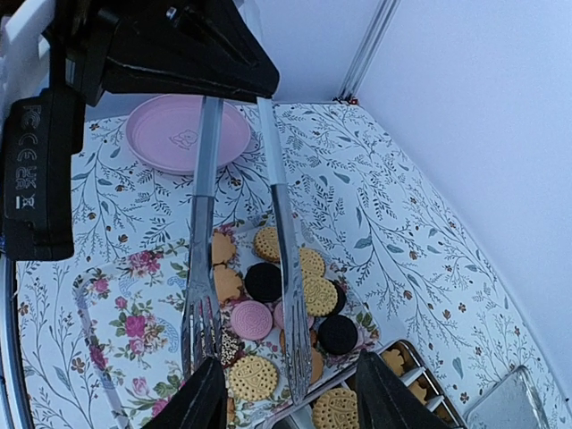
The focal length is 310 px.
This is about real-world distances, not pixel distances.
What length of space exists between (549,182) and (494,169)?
110 millimetres

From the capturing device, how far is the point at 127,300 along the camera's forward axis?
0.926 feet

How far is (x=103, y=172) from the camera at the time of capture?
375mm

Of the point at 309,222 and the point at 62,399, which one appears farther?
the point at 309,222

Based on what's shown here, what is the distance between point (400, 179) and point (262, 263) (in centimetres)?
34.6

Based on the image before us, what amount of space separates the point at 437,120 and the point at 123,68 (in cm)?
60.2

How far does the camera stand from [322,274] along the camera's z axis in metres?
0.360

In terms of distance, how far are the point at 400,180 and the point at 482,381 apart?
1.249 ft

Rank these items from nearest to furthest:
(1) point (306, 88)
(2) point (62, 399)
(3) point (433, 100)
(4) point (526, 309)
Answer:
(2) point (62, 399)
(4) point (526, 309)
(3) point (433, 100)
(1) point (306, 88)

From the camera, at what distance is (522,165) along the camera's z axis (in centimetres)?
41.8

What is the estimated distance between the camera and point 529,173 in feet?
1.337

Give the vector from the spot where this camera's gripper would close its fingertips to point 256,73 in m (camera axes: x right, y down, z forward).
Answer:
(-0.015, -0.116, 0.037)

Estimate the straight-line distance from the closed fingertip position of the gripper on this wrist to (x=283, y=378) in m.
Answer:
0.217

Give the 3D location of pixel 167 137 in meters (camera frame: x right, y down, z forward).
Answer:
(-0.188, -0.118, 0.446)

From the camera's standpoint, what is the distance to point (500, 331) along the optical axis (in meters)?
0.392

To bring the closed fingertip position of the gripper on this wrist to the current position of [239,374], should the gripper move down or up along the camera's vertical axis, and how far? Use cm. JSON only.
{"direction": "down", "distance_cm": 10.2}

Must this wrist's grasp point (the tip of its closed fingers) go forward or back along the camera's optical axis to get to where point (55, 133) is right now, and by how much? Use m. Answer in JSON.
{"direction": "back", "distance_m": 0.026}

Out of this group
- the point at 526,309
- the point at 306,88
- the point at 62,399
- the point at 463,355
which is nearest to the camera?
the point at 62,399

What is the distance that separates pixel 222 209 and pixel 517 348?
52.9 cm

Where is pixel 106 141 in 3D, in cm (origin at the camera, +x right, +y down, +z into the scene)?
(-28.2, -11.1, 41.2)

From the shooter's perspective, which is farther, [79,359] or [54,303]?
[54,303]

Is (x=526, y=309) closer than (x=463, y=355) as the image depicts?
No

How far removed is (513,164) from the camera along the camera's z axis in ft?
1.419

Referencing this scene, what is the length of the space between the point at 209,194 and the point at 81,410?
25.5 centimetres

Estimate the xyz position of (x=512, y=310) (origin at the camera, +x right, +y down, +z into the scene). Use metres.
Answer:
(0.407, 0.177, 0.426)

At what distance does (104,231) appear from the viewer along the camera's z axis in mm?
324

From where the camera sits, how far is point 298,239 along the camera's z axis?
0.397m
